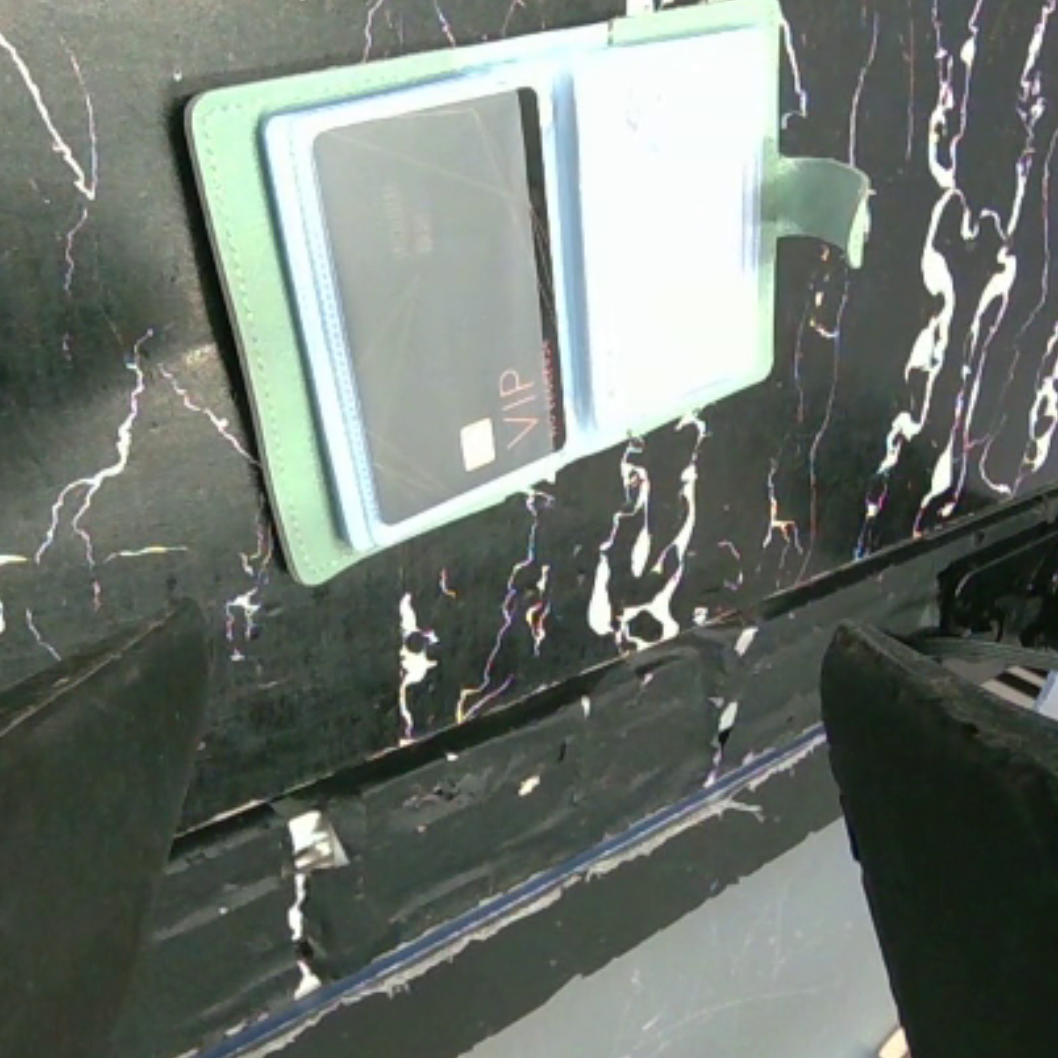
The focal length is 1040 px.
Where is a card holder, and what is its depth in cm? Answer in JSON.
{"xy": [661, 232], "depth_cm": 25.5}
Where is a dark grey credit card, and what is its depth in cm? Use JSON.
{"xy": [438, 298], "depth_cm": 21.9}
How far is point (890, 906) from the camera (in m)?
0.120
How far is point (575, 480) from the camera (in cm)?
27.7
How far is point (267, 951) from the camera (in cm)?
26.9
